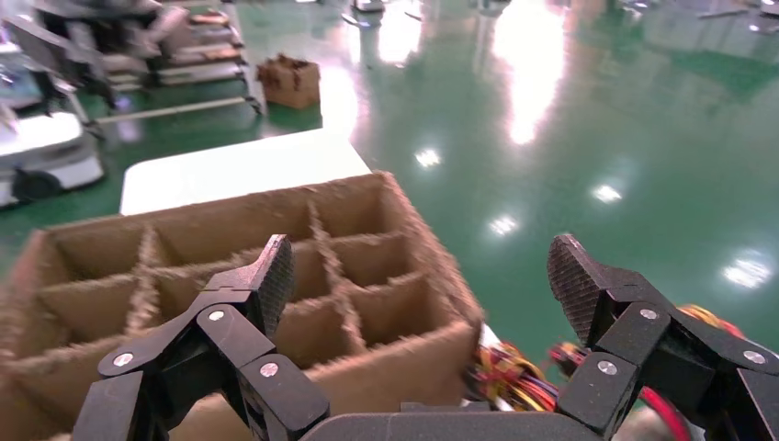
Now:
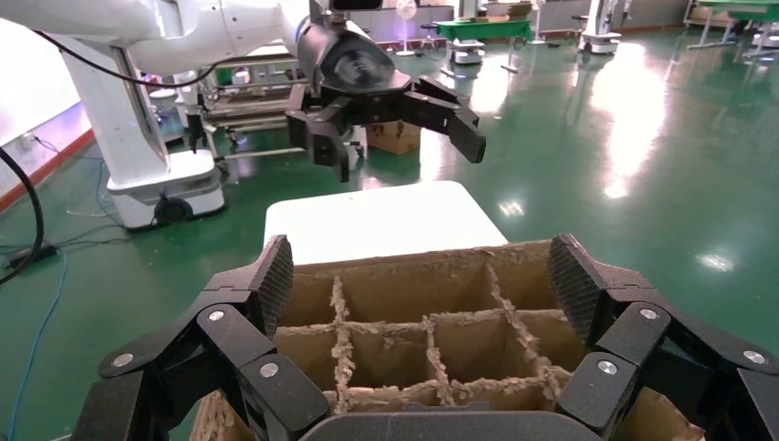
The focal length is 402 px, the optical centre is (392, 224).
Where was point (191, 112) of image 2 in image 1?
[36, 69]
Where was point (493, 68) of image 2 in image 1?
[397, 15]
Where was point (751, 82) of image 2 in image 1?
[629, 27]
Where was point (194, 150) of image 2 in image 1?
[48, 113]
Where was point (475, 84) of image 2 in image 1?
[380, 32]
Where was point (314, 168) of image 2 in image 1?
[206, 128]
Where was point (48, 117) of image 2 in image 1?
out of view
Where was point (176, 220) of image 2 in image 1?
[42, 196]
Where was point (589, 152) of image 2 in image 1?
[488, 98]
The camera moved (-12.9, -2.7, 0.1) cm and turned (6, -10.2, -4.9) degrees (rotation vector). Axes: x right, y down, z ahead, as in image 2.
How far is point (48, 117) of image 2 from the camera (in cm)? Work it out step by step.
Same point in image 1: out of view, so can't triangulate
Depth by eye ~ 333.6 cm
